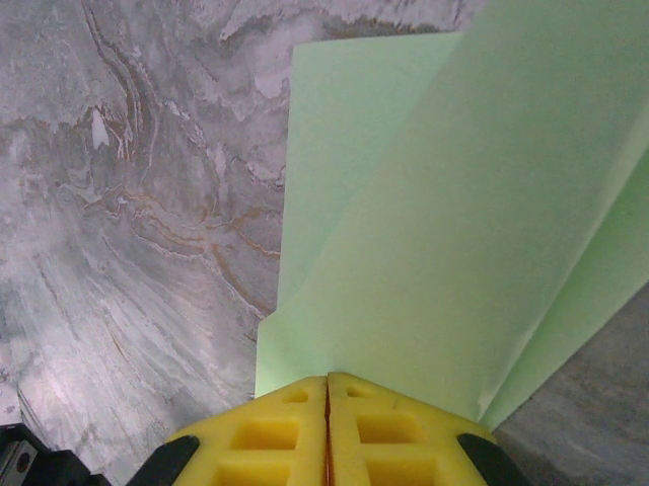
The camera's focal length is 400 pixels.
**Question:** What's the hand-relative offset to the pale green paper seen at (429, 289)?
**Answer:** Right by 18 mm, up by 33 mm, back by 7 mm.

